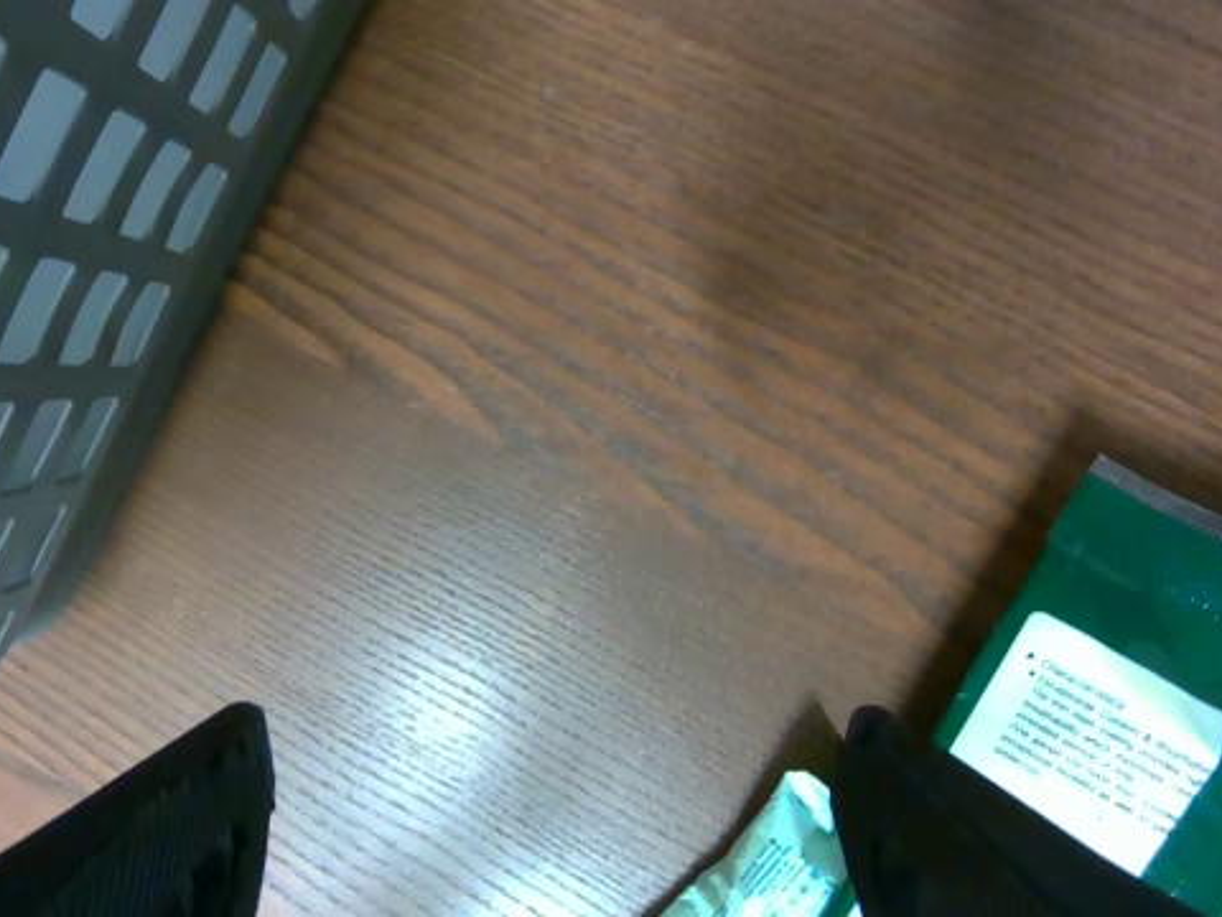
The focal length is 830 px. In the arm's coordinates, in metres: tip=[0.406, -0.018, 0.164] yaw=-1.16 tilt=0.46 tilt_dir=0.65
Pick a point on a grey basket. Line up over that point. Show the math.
Grey basket: at (6, 156)
Going straight down, the gripper lands at: (606, 559)
Gap right in the picture ~ -0.109 m
Gap up in the picture ~ 0.089 m
Picture right, in the arm's axes = (cos(yaw), sin(yaw)) = (cos(-1.16), sin(-1.16)) = (0.399, -0.917)
Picture up, in the arm's axes = (-sin(yaw), cos(yaw)) = (0.917, 0.399)
Move = gap right * picture right + gap up * picture up = -0.109 * (0.399, -0.917) + 0.089 * (0.917, 0.399) = (0.038, 0.135) m
Goal = tip + move = (0.406, -0.018) + (0.038, 0.135) = (0.444, 0.117) m
Distance to move = sqrt(0.038**2 + 0.135**2) = 0.140 m
Lined up before the move (within 0.02 m)? 0.140 >= 0.02, so no
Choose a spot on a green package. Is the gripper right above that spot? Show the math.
Green package: at (1154, 711)
Going straight down, the gripper lands at: (606, 559)
Gap right in the picture ~ 0.142 m
Gap up in the picture ~ -0.030 m
Picture right, in the arm's axes = (cos(yaw), sin(yaw)) = (cos(-1.16), sin(-1.16)) = (0.399, -0.917)
Picture up, in the arm's axes = (-sin(yaw), cos(yaw)) = (0.917, 0.399)
Move = gap right * picture right + gap up * picture up = 0.142 * (0.399, -0.917) + (-0.030) * (0.917, 0.399) = (0.029, -0.142) m
Goal = tip + move = (0.406, -0.018) + (0.029, -0.142) = (0.435, -0.160) m
Distance to move = sqrt(0.029**2 + (-0.142)**2) = 0.145 m
Lined up (within 0.02 m)? 0.145 >= 0.02, so no
